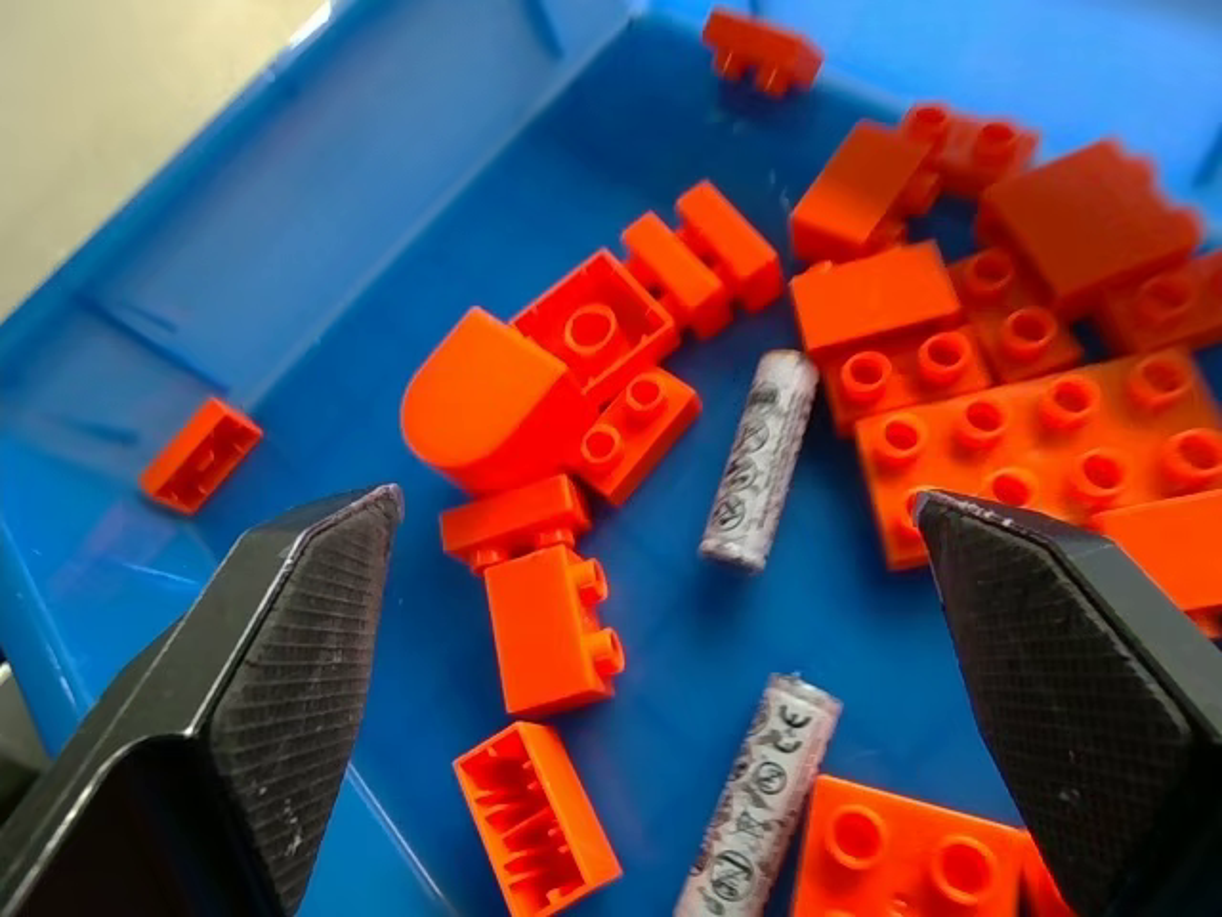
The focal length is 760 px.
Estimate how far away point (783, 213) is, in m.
0.19
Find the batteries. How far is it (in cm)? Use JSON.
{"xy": [757, 461], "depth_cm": 15.3}
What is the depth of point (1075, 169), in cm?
15.4
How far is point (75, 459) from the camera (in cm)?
18.2
